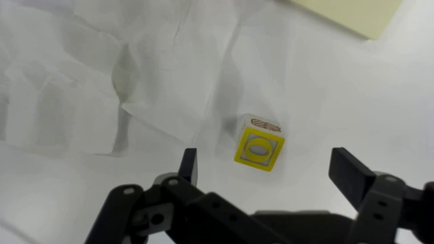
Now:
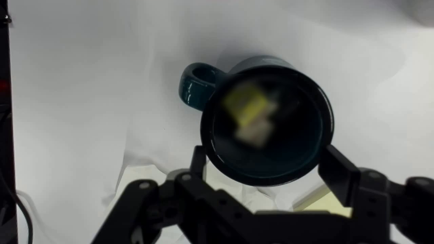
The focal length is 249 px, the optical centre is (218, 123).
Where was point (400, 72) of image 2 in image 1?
out of view
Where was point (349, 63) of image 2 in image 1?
out of view
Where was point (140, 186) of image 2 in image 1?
on the gripper
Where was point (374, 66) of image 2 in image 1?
out of view
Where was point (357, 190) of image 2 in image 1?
on the gripper
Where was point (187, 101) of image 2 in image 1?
moved
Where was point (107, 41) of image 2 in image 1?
out of view
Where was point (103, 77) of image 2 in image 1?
out of view
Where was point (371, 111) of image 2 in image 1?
out of view
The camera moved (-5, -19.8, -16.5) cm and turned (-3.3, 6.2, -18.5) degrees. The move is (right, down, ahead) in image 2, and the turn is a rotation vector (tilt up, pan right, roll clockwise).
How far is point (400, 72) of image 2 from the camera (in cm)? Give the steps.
Same point in image 1: out of view, so can't triangulate
Depth by eye ≈ 25.3 cm
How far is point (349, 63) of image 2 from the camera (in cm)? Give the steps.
Same point in image 1: out of view, so can't triangulate
Depth by eye ≈ 25.5 cm
